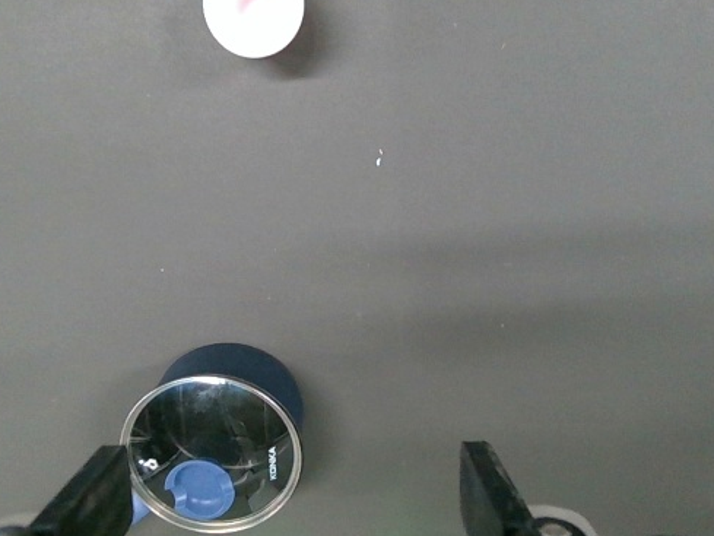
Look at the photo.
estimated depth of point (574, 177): 55 cm.
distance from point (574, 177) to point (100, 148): 45 cm.
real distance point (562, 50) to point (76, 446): 64 cm.
